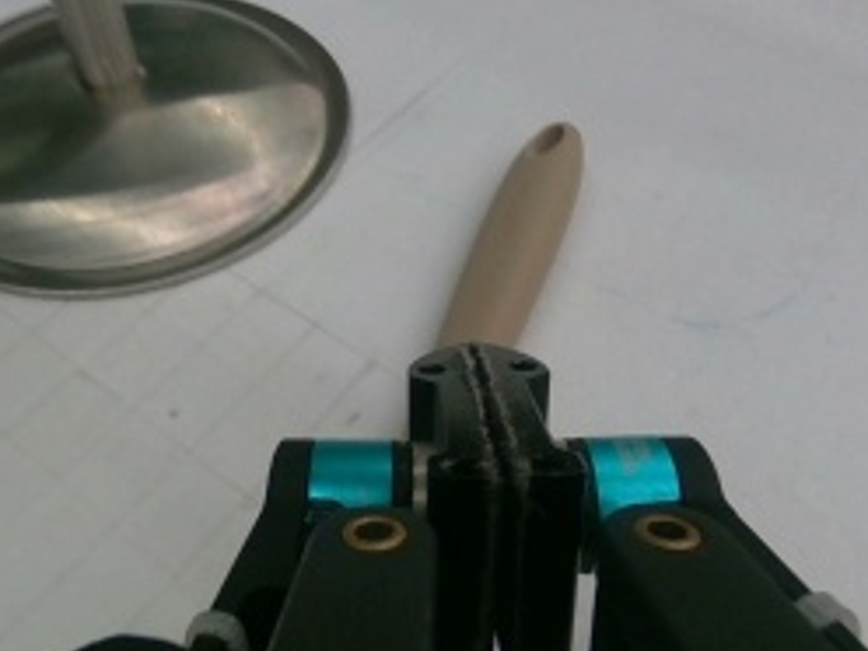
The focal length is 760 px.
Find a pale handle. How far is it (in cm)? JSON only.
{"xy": [96, 40], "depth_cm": 21.7}
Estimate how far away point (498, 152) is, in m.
0.243
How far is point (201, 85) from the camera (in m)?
0.242
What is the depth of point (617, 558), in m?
0.066
